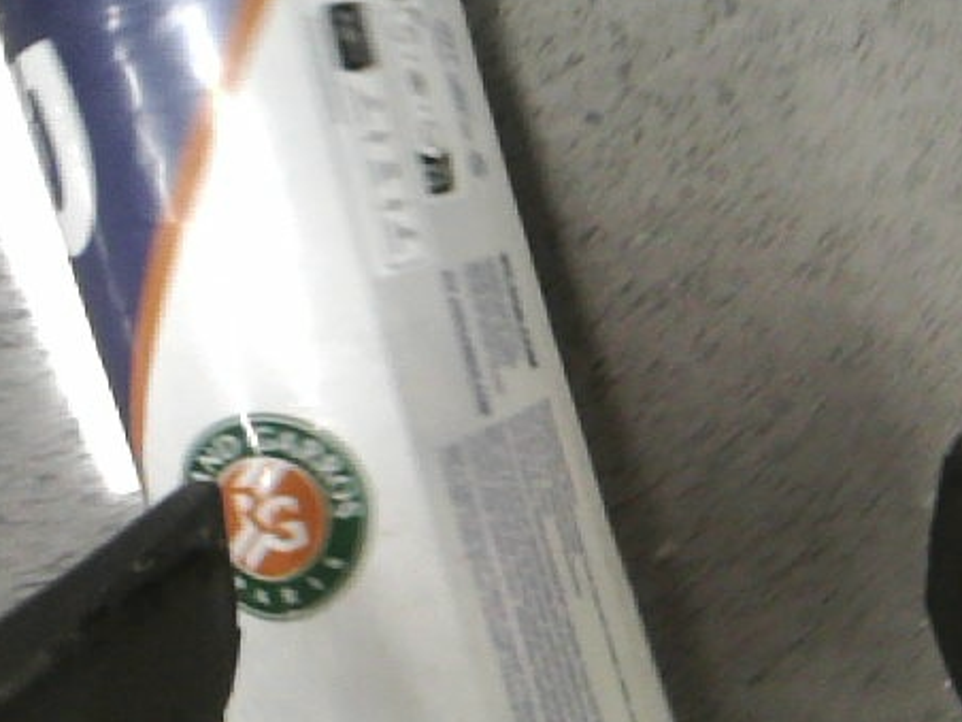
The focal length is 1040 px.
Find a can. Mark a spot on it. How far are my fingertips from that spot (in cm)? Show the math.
Where the fingertips would meet: pixel (585, 544), depth: about 11.7 cm
Can: pixel (226, 7), depth: about 13.1 cm
Forward = object depth - fingertip depth = 13.1 - 11.7 = 1.4 cm
Right of the fingertips: about -4.5 cm
Down from the fingertips: about -6.4 cm
Distance = sqrt(forward^2 + right^2 + down^2) = sqrt(1.4^2 + (-4.5)^2 + (-6.4)^2) = 7.9 cm
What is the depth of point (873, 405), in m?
0.23
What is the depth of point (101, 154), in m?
0.13
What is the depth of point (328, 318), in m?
0.13
